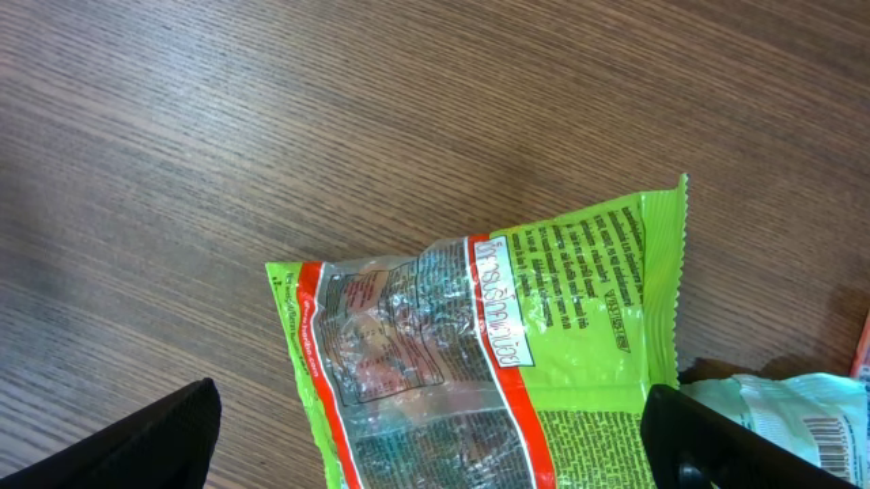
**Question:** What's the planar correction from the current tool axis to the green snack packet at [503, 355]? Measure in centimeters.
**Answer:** The in-plane displacement from the gripper axis to the green snack packet at [503, 355] amounts to 2.4 cm to the right and 2.4 cm down.

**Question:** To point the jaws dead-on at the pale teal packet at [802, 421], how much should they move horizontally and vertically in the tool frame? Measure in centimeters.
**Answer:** It needs 14.8 cm to the right and 6.6 cm down.

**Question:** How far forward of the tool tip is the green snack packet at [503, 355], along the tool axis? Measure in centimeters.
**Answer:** Approximately 4.7 cm.

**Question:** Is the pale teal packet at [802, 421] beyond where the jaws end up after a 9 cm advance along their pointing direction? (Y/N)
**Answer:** N.

